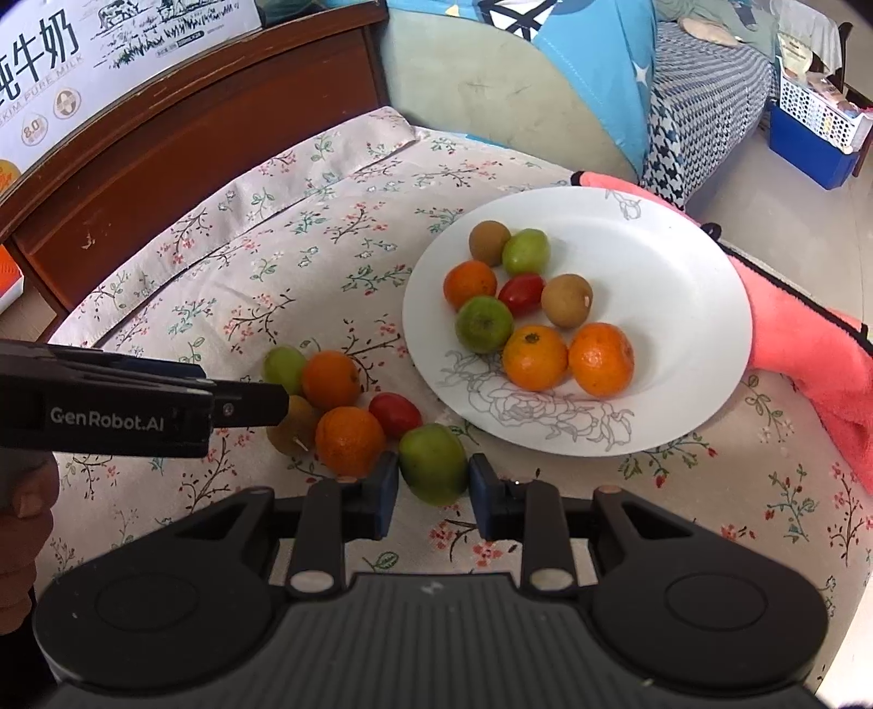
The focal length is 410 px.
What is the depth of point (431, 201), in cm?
32.9
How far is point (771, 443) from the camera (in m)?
0.161
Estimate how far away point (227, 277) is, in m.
0.307
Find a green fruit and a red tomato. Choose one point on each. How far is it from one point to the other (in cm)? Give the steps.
Green fruit: pixel (434, 470), depth ≈ 13.4 cm
Red tomato: pixel (396, 415), depth ≈ 18.8 cm
Difference across the image ≈ 2.1 cm
Depth difference = 18.8 - 13.4 = 5.4 cm
Distance = √(difference across the image² + depth difference²) = √(2.1² + 5.4²) = 5.8 cm
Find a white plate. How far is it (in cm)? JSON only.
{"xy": [677, 262], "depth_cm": 21.8}
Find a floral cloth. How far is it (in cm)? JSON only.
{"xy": [306, 257], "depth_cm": 30.2}
